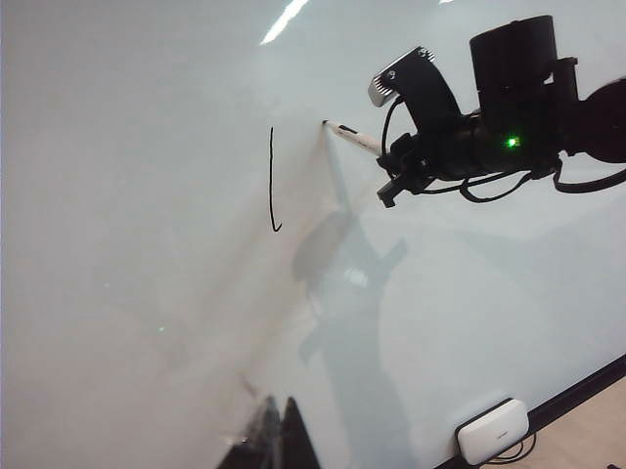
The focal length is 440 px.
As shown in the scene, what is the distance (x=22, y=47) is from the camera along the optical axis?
1.497ft

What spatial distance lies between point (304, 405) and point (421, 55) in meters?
0.465

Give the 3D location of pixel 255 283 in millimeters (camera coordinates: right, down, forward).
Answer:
(-85, 62, 572)

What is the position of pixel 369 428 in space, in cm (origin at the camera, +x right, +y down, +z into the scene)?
(7.0, 28.4, 65.6)

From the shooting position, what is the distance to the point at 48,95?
0.469 meters

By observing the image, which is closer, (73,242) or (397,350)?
(73,242)

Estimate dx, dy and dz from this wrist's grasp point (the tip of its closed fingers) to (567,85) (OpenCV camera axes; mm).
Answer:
(193, -150, 237)

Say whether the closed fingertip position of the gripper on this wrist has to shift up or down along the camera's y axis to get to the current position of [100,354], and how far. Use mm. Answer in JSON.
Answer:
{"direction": "down", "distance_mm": 100}

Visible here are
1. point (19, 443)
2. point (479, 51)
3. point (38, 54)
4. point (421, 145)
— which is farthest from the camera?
point (19, 443)

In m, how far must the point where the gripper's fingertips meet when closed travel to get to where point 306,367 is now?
0.535

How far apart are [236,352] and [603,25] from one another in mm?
763

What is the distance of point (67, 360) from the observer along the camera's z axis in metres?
0.505

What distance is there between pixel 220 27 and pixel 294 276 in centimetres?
31.6

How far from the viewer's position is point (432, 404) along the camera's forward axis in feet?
2.270

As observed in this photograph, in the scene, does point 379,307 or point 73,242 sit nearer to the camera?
point 73,242

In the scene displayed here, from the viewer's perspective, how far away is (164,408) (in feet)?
1.802

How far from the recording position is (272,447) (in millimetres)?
87

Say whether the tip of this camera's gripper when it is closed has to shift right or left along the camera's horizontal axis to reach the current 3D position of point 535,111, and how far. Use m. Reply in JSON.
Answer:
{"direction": "right", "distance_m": 0.173}

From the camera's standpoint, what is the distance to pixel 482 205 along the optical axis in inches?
26.87

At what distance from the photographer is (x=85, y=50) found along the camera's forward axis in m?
0.477

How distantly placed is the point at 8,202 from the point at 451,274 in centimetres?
57.5

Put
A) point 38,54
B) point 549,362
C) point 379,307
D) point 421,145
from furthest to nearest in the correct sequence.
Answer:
point 549,362 > point 379,307 > point 38,54 > point 421,145

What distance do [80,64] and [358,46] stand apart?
0.330 m

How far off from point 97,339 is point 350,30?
0.490m

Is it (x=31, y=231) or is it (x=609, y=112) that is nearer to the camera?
(x=609, y=112)

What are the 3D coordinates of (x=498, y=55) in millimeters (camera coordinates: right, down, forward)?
(135, -137, 340)

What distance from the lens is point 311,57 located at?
56.3 centimetres
